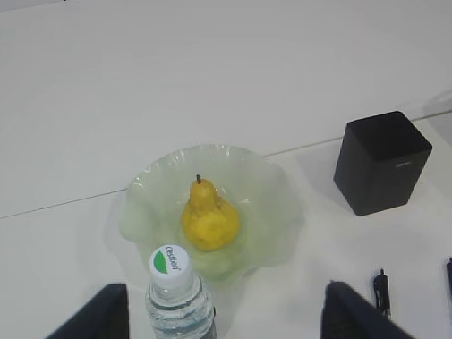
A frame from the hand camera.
Could you tell me the width of the yellow pear?
Options: 70 mm | 37 mm

70 mm

Please tell me the depth of the bottle as seen from the camera.
Options: 352 mm | 765 mm

352 mm

Taking depth into account, what's the distance between the bottle @ 177,301 and the yellow pear @ 209,219?
Options: 254 mm | 380 mm | 169 mm

169 mm

